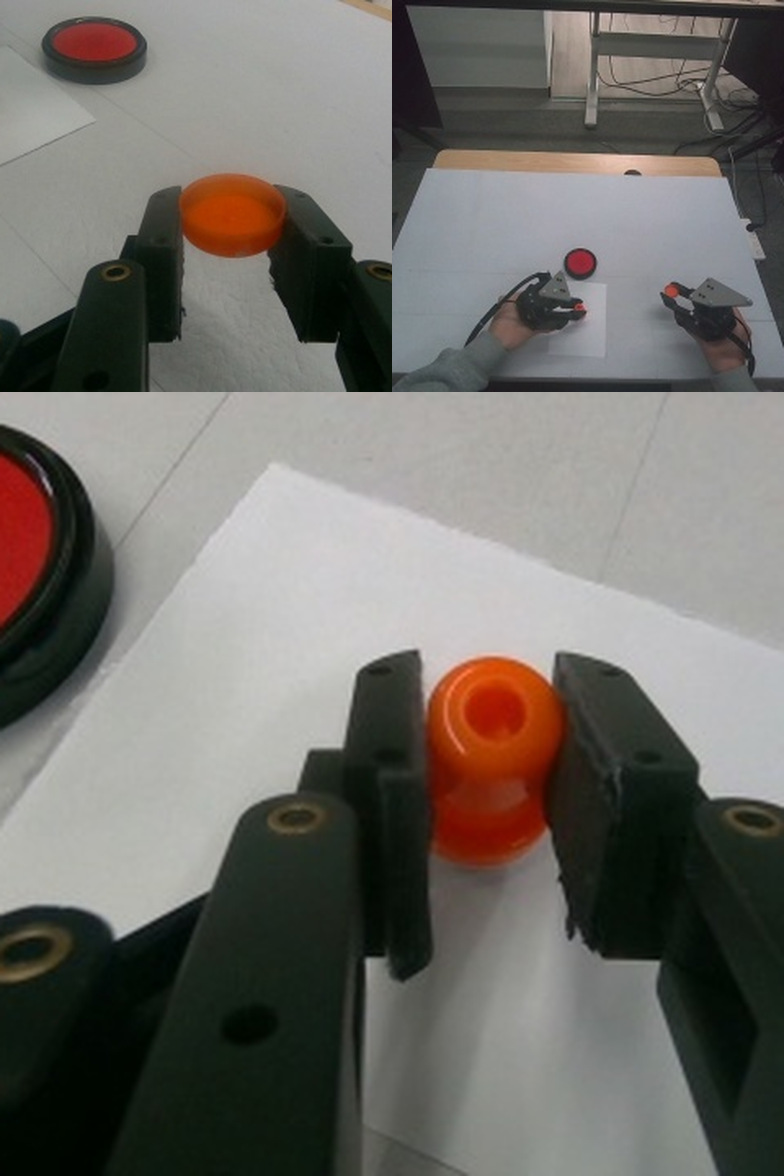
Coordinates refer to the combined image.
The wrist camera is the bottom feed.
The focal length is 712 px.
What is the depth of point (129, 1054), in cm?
6.3
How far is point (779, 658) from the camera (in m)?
0.136
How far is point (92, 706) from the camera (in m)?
0.126
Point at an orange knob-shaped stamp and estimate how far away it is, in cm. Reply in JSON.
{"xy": [494, 762], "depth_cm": 10.0}
